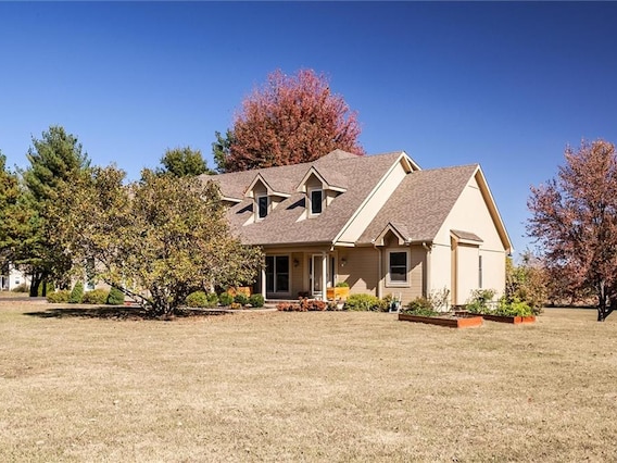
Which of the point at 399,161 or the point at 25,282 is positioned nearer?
the point at 399,161

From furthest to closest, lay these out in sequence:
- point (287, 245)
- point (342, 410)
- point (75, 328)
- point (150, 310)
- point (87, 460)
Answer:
point (287, 245)
point (150, 310)
point (75, 328)
point (342, 410)
point (87, 460)

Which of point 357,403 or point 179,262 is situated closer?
point 357,403

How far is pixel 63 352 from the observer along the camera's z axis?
1310 cm

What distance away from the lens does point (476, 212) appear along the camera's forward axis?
30.1 meters

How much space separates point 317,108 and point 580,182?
2972 centimetres

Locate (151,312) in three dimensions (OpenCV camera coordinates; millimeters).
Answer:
(-6120, 3156, 23681)

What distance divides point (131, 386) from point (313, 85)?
1833 inches

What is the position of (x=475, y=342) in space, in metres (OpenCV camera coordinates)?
(4.10, 2.74, 14.81)

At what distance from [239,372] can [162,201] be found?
12.3m

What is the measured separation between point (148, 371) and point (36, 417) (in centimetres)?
335

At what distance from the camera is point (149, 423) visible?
7.16 m

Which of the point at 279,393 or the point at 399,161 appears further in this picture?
the point at 399,161

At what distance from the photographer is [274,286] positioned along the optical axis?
102 ft

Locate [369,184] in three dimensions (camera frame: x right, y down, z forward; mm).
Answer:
(3018, -2323, 29674)

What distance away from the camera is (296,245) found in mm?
27982

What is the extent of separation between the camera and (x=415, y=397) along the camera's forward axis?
8.64m

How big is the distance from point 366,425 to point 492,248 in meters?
26.3

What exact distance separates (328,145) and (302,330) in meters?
34.9

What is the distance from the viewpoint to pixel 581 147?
87.5 ft

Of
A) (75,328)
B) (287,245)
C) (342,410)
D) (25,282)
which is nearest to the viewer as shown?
(342,410)

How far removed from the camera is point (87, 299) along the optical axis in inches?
1282

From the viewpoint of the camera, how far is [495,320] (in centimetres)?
2040
